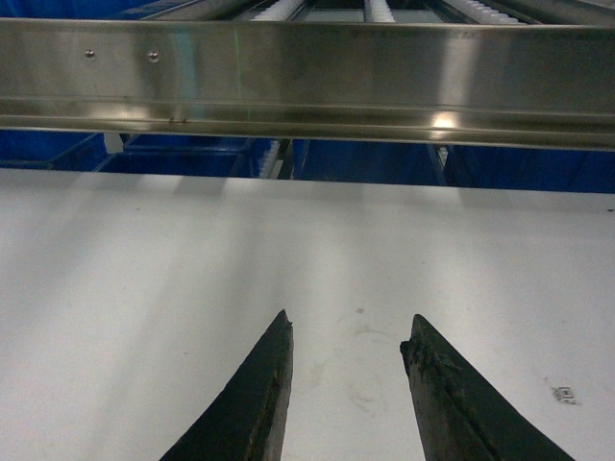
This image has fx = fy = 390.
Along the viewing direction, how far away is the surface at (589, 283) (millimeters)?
approx. 361 mm
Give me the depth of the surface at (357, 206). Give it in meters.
approx. 0.439 m
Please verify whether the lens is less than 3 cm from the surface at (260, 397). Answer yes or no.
no
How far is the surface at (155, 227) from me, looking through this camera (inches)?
approx. 16.5 in
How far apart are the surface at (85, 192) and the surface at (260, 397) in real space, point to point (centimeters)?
approx. 48.7 cm
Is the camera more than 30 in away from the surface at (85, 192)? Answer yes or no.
no
